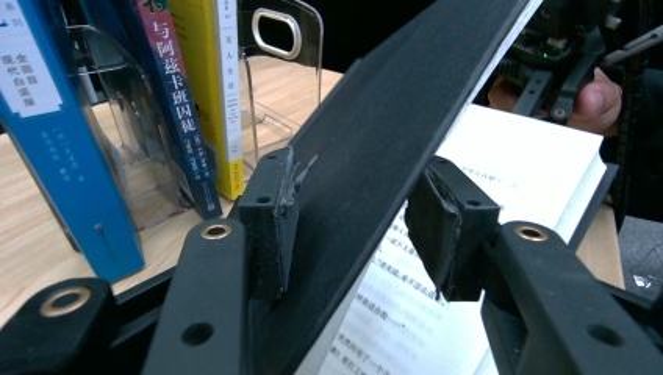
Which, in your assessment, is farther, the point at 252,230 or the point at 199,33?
the point at 199,33

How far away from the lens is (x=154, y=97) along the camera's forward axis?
0.230 metres

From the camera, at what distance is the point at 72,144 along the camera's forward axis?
0.172 metres

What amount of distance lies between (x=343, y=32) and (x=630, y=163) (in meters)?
1.073

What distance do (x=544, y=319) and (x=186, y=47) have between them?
281 millimetres

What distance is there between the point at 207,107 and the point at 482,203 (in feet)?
0.799

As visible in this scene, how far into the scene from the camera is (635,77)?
0.229 metres

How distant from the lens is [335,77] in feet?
1.956

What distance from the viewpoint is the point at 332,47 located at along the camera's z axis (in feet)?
4.151

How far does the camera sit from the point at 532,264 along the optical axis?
0.061 metres

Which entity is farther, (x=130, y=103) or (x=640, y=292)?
(x=640, y=292)

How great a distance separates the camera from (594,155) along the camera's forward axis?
0.159m

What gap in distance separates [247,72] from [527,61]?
0.680 feet

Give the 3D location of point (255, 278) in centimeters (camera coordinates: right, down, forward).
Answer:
(-1.8, 2.2, 8.1)

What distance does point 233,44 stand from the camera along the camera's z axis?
233 mm

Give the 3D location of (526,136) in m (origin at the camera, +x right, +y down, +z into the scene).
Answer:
(0.104, -0.027, 0.180)

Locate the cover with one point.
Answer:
(391, 117)

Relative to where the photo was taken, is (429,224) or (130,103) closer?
(429,224)
